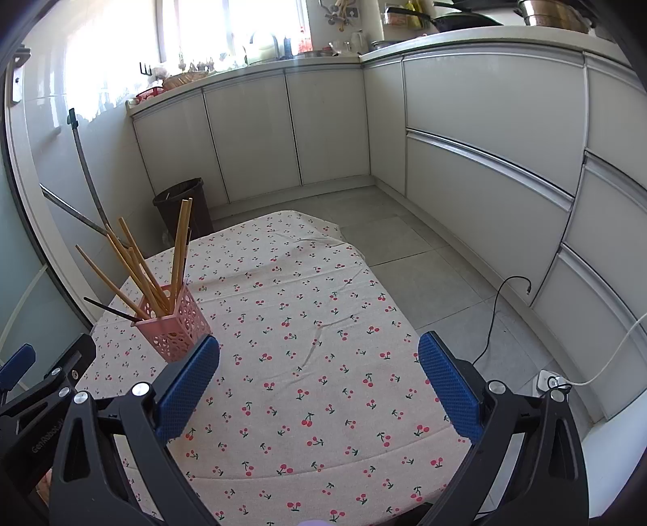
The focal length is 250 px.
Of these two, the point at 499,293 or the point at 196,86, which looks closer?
the point at 499,293

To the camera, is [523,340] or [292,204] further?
[292,204]

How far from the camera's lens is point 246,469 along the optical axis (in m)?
0.197

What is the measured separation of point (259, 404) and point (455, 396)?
256 mm

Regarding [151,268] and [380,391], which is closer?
[380,391]

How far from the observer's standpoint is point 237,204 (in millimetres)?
1273

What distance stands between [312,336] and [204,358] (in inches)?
10.02

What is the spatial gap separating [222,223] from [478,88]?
1279mm

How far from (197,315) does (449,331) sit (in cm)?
60.1

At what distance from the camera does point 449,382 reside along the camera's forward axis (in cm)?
7.9

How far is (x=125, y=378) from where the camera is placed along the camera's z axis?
287 mm

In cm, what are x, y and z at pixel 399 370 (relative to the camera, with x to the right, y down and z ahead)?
(9.8, 12.6, 27.8)

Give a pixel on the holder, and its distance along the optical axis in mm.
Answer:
[174,329], 269 mm

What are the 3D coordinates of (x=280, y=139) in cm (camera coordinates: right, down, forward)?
(-19.5, -63.9, 112.3)

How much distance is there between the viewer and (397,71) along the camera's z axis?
73.2 centimetres

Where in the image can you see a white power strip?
(550, 382)

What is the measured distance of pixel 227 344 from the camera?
1.114 ft

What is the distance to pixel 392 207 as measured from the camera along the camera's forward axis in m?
1.183

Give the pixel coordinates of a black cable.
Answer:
[493,312]

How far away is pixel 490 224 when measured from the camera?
1.960 feet

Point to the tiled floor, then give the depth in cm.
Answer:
(404,242), 93.8 cm
